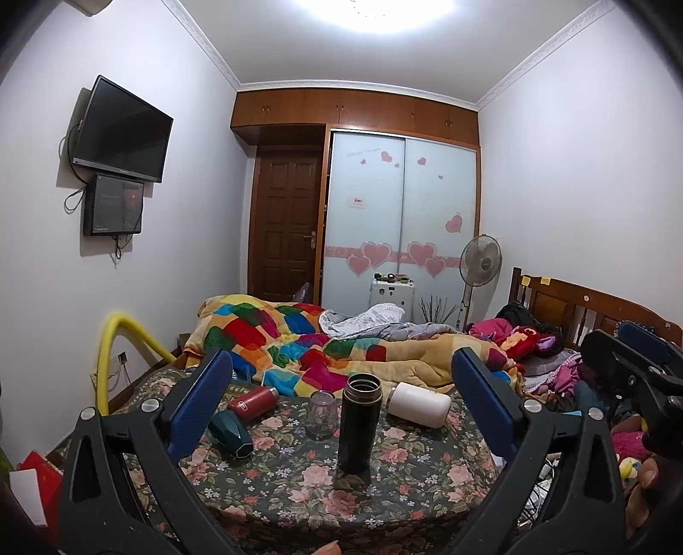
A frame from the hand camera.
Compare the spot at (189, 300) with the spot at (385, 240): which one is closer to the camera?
The spot at (189, 300)
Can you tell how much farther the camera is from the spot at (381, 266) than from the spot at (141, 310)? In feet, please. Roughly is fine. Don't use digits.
Four feet
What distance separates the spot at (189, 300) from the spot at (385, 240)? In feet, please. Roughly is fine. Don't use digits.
Six feet
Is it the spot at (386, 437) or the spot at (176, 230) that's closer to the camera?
The spot at (386, 437)
